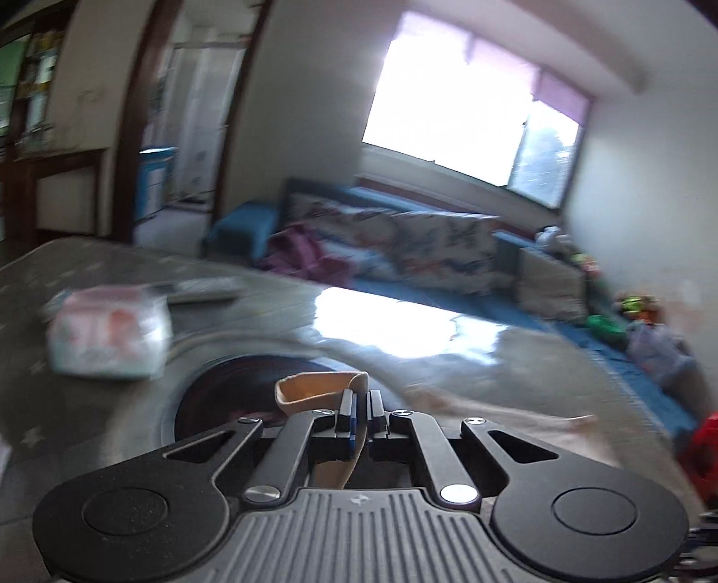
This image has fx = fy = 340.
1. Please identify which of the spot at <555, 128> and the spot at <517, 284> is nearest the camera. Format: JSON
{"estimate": "spot at <517, 284>"}
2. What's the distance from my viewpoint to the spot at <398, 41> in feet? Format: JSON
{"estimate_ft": 7.5}
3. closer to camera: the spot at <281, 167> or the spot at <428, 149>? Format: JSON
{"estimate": "spot at <281, 167>"}
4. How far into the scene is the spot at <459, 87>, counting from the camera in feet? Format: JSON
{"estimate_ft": 8.2}
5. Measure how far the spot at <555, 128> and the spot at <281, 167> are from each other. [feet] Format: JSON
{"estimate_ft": 8.9}
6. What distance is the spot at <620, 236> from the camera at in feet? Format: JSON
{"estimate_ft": 7.2}
